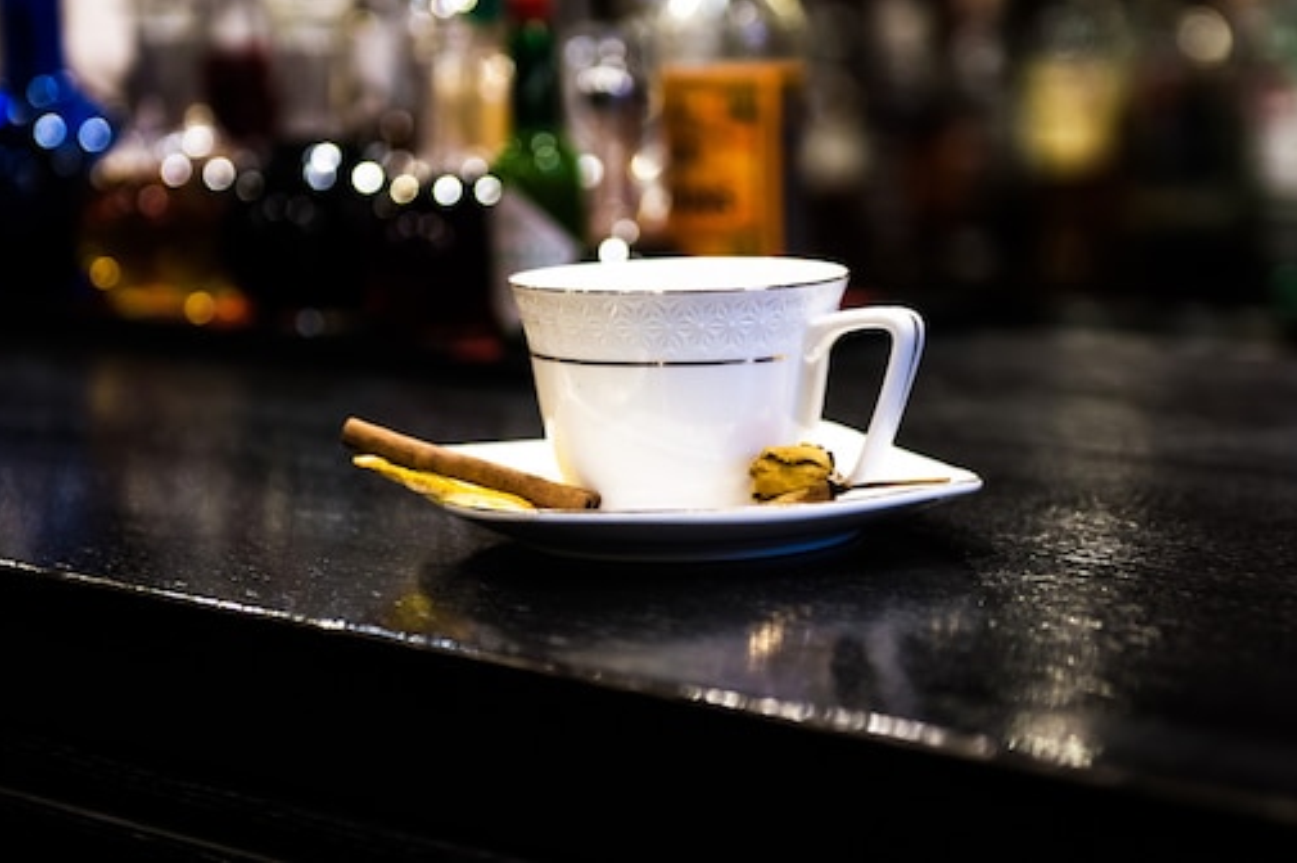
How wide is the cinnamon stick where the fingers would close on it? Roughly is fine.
7 mm

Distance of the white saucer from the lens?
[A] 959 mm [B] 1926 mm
A

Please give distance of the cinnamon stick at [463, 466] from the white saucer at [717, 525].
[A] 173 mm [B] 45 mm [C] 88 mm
C

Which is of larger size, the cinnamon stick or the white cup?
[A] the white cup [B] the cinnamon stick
A

